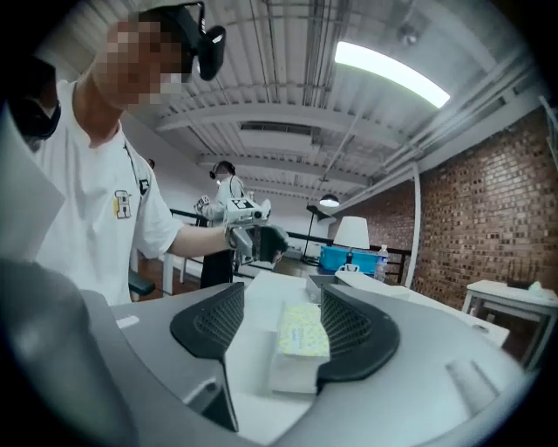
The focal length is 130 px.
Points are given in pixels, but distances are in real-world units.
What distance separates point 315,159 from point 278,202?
2236 millimetres

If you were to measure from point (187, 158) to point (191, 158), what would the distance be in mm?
110

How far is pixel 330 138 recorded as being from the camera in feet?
7.59

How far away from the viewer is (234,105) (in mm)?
1830

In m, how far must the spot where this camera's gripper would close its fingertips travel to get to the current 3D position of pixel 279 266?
0.69

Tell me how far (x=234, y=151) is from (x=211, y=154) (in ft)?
3.10

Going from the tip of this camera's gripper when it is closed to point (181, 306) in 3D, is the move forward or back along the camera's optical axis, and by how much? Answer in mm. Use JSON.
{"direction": "back", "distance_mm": 52}

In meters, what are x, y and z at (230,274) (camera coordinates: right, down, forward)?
(-0.472, 0.504, 1.169)

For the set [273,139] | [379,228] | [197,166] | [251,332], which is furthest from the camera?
[197,166]

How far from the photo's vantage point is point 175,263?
1863mm

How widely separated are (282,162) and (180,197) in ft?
10.80

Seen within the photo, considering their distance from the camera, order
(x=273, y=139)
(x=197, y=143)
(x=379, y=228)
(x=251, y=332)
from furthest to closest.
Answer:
(x=197, y=143) > (x=379, y=228) > (x=273, y=139) > (x=251, y=332)

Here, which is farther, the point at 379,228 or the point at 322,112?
the point at 379,228

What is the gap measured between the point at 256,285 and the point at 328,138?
288.5 cm

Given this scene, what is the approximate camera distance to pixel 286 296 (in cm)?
39.2

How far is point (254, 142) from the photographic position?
2484 millimetres

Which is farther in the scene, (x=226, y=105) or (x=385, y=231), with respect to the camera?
(x=385, y=231)

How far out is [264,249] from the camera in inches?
11.86

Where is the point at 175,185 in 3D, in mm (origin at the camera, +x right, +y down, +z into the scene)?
(-3085, -1078, 3230)

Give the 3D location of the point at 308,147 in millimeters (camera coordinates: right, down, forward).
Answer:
(552, -1462, 2343)

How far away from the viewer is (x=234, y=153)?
3580 mm

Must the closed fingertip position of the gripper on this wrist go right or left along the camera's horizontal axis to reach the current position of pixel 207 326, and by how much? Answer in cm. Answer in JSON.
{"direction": "left", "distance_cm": 3.6}

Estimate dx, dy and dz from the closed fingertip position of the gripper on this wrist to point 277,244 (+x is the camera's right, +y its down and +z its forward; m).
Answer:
(0.002, -0.004, 0.181)

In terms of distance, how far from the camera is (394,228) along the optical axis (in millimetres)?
2271

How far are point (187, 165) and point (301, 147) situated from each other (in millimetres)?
3524

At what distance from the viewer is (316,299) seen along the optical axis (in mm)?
366

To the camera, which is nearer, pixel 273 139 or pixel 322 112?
pixel 322 112
